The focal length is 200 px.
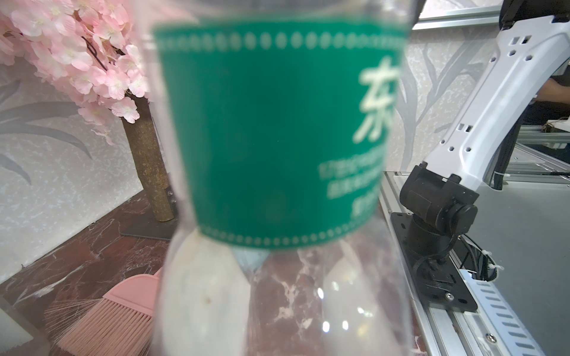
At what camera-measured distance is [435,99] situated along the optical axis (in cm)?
53.9

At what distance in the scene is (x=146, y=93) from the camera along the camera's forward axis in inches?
13.86

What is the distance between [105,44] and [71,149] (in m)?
0.340

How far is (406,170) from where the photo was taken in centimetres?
64.4

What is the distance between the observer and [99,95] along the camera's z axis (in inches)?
12.75

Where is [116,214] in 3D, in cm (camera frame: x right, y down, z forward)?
(-44.8, 9.4, 53.0)

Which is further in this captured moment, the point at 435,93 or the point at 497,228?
the point at 435,93

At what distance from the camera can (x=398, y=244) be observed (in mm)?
387

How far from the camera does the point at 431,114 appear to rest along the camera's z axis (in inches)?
21.95

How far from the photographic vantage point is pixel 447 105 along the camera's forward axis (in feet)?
1.771

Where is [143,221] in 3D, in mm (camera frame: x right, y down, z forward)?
(-349, 103, 495)

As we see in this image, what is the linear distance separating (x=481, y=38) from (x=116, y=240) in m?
0.944

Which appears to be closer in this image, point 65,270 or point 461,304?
point 461,304

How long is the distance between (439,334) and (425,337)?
0.064 feet

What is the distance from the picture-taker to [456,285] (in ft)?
1.000

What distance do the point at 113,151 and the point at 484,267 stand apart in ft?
2.997

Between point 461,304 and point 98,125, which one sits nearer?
point 461,304
